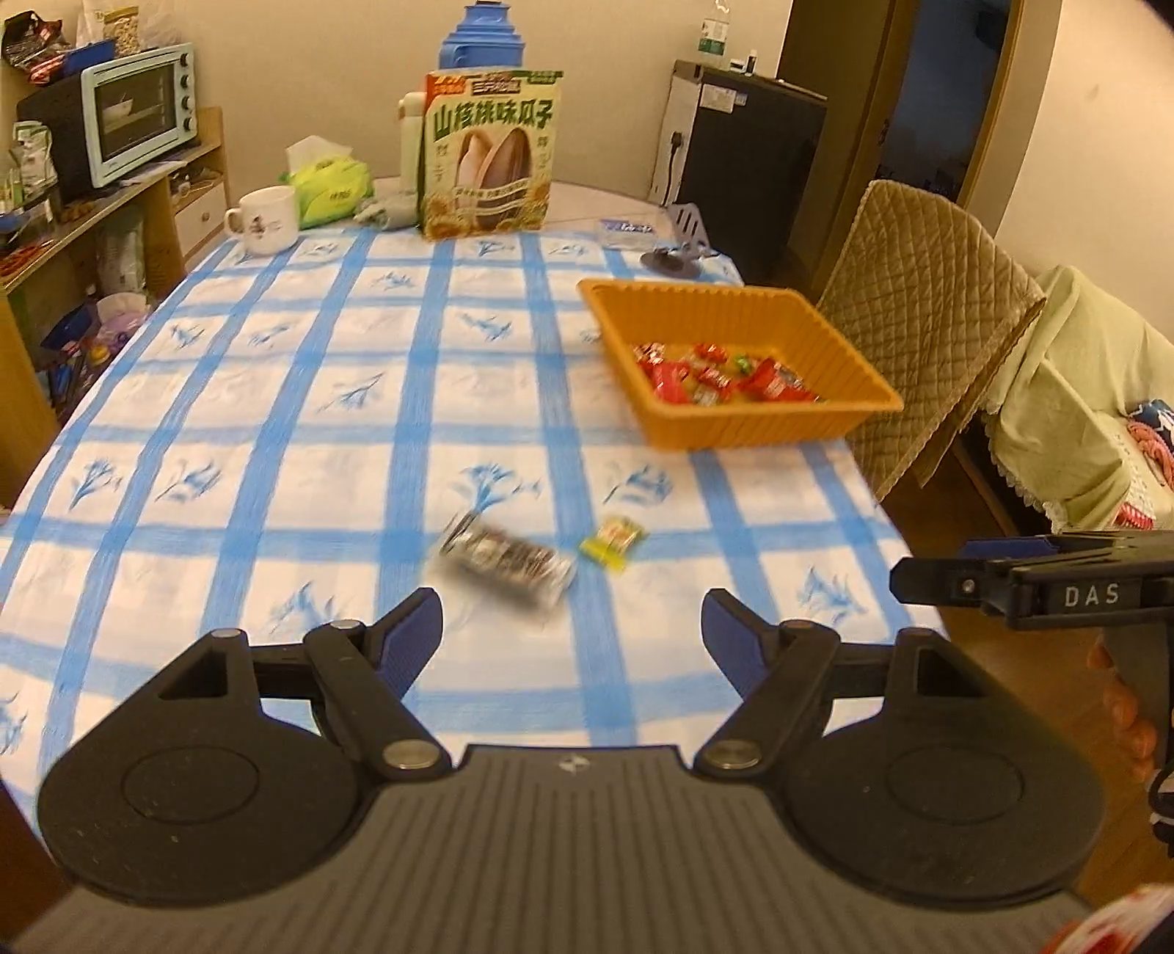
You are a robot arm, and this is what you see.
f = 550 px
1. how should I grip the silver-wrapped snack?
Gently, across its narrow middle.
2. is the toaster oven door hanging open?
No, the oven door is shut.
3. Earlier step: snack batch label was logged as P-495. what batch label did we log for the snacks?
The logged batch label was P-495.
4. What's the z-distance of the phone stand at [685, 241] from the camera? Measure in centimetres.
70.2
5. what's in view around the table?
A checked tablecloth, an orange basket of wrapped sweets, two loose wrapped snacks, a mug, a tissue pack, a seed package, a toaster oven and a covered chair.
